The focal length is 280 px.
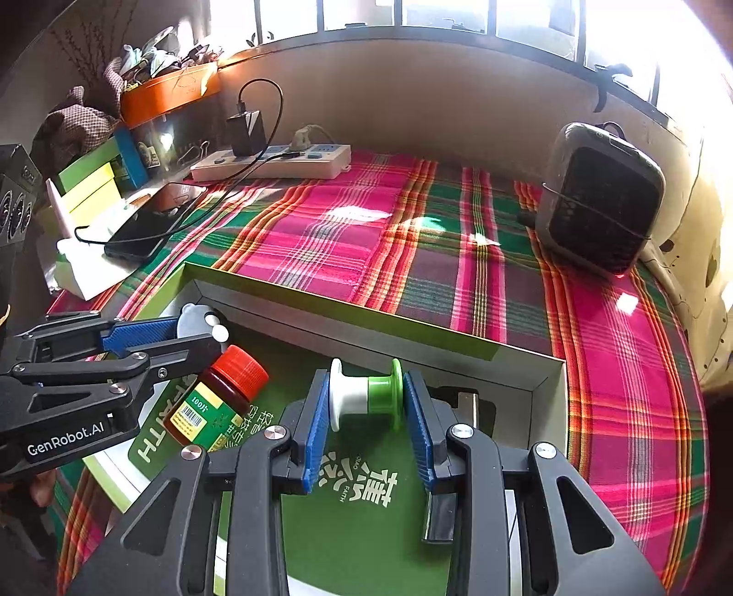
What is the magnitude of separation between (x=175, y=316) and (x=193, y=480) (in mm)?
120

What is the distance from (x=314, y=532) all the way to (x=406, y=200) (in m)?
0.29

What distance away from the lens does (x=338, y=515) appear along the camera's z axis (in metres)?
0.10

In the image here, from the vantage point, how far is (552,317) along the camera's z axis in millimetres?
178

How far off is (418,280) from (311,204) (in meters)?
0.15

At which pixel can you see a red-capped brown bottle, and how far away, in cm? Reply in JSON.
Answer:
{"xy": [216, 399], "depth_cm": 11.0}

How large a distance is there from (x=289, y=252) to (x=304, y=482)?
0.19 m

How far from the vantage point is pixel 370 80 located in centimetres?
33.9

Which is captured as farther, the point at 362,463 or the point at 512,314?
the point at 512,314

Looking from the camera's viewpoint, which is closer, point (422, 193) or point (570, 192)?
point (570, 192)

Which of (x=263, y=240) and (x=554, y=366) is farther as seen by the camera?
(x=263, y=240)

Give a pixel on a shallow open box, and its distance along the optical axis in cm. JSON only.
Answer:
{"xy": [412, 333], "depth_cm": 13.6}

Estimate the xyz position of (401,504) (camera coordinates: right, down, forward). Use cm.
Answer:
(1.7, 9.0, 10.6)

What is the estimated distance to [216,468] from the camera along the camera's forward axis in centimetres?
6.4

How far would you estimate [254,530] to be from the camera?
4.2 centimetres

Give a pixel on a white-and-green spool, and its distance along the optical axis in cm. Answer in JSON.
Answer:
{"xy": [367, 394], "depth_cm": 11.5}

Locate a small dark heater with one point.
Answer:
[600, 206]

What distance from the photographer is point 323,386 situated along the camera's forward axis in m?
0.11

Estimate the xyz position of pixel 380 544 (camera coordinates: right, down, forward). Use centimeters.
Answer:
(0.7, 10.6, 9.3)

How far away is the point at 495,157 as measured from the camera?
35.0cm

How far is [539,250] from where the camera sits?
233 mm
